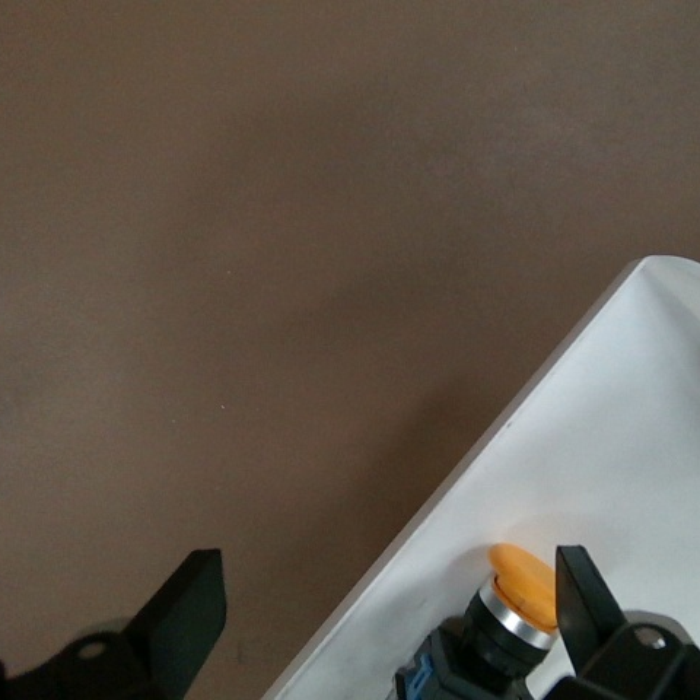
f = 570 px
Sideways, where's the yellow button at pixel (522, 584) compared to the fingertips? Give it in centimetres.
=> 4.2 cm right
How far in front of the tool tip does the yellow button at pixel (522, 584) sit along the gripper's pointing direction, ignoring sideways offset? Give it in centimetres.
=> 1.5 cm
